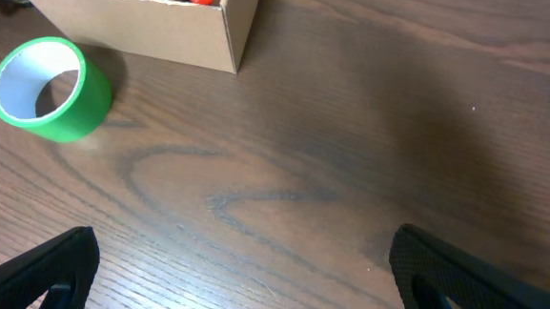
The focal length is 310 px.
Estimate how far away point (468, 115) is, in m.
0.283
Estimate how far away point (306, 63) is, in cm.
31.2
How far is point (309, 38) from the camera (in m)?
0.320
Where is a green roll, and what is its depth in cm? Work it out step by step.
Position in the image: (49, 56)
Edges: (10, 53), (89, 133)
Size in the image = √((89 − 10)² + (133 − 53)²) = 112 px
True size ≈ 10.0 cm
Depth = focal length × true size ÷ size in the image = 310 × 10.0 ÷ 112 = 27.7 cm
